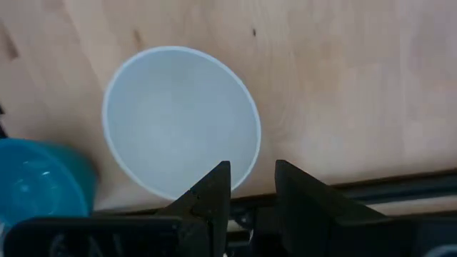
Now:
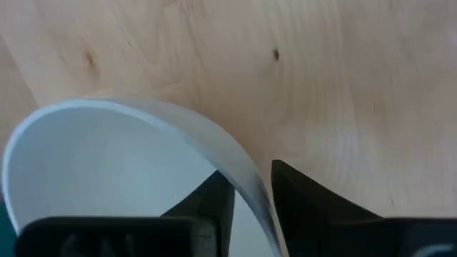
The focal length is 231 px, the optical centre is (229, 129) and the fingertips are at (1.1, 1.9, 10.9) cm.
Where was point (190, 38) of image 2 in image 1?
[205, 20]
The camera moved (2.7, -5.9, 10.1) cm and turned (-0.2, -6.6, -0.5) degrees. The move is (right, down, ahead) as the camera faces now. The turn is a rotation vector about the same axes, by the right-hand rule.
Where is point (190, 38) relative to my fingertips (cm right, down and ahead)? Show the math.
Same point in image 1: (205, 20)
Lens distortion: small
Corrected for the turn = (205, 20) rotated by (0.2, 6.6, 0.5) degrees = (233, 19)
Disparity in x = 233 - 190 = 43 px
Pixels from centre = 233 - 229 = 4 px
Depth = (focal length * move right - pixels from centre * move ahead) / disparity = (231 * 2.7 - 4 * 10.1) / 43 = (623.7 - 40.4) / 43 = 583.3 / 43 = 13.6 cm
Right of the camera = (x - centre x) * depth / focal length = (190 - 229) * 13.6 / 231 = -2.3 cm
Down from the camera = (y - centre y) * depth / focal length = (38 - 129) * 13.6 / 231 = -5.4 cm
Offset = (right, down, depth) - fingertips = (-2.3, -5.4, 13.6) - (1.1, 1.9, 10.9) = (-3.4, -7.3, 2.7) cm
Is that point where the fingertips would close? no
